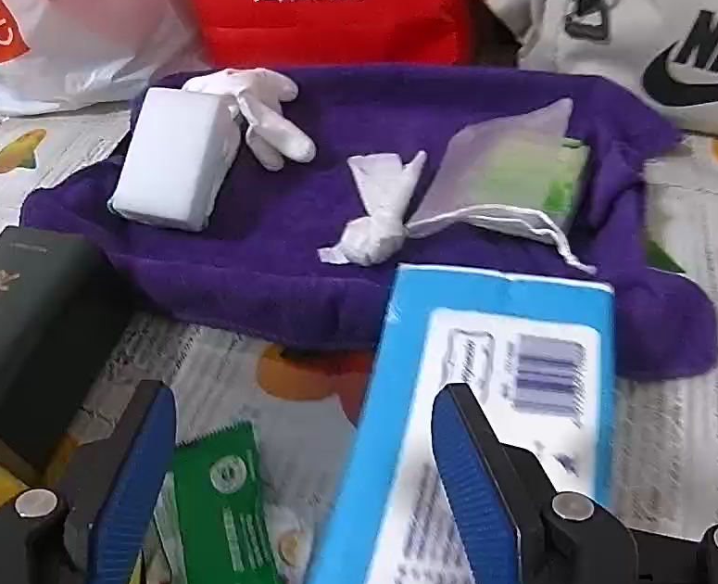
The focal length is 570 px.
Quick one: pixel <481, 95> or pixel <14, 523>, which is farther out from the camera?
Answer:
Pixel <481, 95>.
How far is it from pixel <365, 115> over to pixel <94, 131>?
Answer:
9.7 inches.
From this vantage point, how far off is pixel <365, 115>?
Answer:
15.7 inches.
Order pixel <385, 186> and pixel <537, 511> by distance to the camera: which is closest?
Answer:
Pixel <537, 511>.
